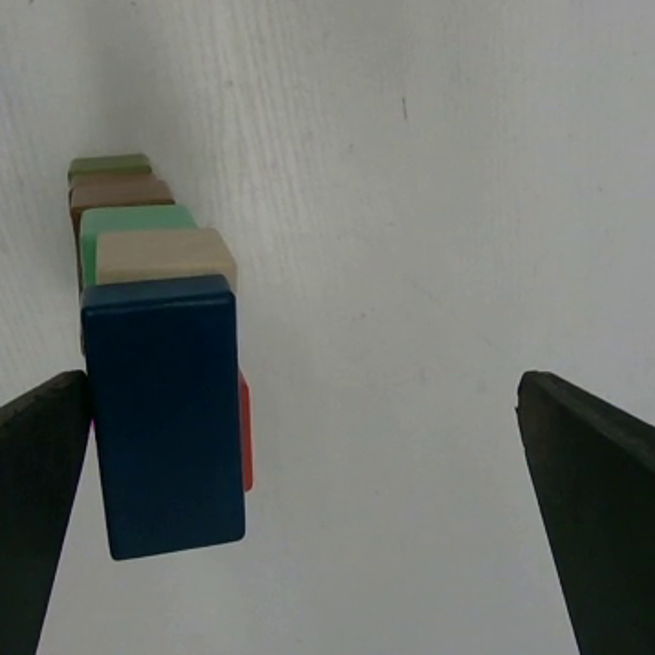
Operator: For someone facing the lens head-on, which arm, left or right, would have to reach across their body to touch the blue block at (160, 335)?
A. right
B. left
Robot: B. left
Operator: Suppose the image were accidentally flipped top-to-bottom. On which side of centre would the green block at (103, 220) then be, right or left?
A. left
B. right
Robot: A. left
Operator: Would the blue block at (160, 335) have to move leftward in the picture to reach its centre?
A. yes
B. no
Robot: B. no
